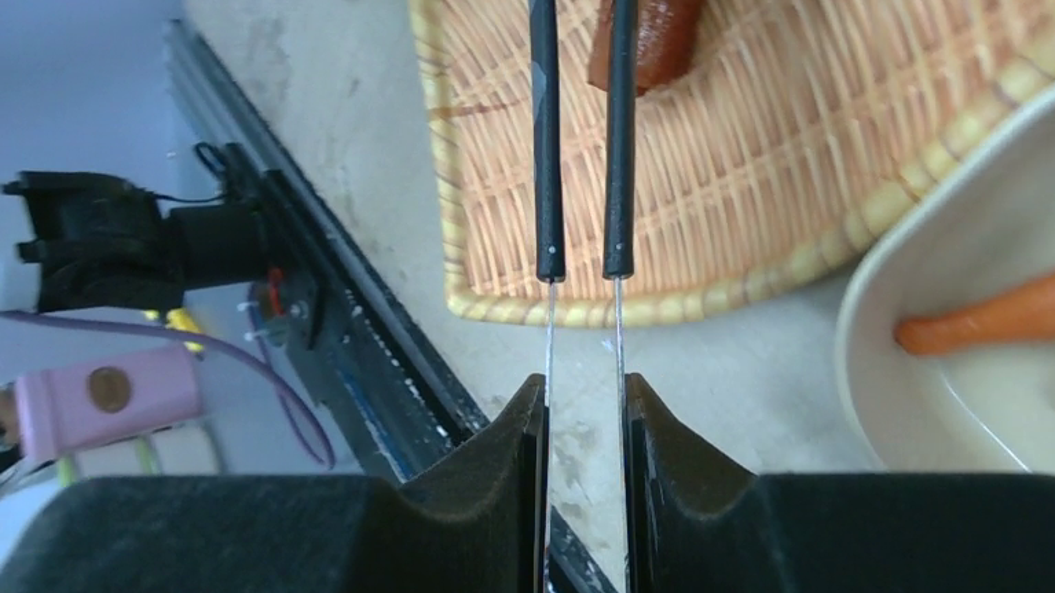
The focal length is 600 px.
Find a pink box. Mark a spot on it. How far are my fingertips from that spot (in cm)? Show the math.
Where the fingertips would meet: at (586, 392), depth ≈ 14.8 cm
Pink box: at (95, 402), depth ≈ 65.1 cm
Ahead = object depth - fingertip depth = 65.1 - 14.8 = 50.3 cm
Right of the fingertips ≈ -54.9 cm
Down from the fingertips ≈ 10.2 cm
Straight-line distance = sqrt(ahead^2 + right^2 + down^2) = sqrt(50.3^2 + (-54.9)^2 + 10.2^2) = 75.2 cm
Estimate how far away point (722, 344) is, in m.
0.202
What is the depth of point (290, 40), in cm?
40.0
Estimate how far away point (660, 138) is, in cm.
18.8
